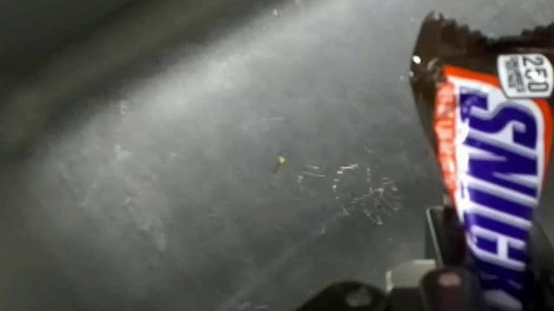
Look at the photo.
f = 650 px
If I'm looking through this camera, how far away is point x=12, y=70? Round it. Depth: 14 inches.
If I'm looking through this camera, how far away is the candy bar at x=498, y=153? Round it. Depth: 5 inches.
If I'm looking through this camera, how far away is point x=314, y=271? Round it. Depth: 15 inches.
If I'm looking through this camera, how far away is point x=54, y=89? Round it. Depth: 15 inches.
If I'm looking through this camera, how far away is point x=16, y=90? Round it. Depth: 15 inches.
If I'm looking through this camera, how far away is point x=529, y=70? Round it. Depth: 5 inches.
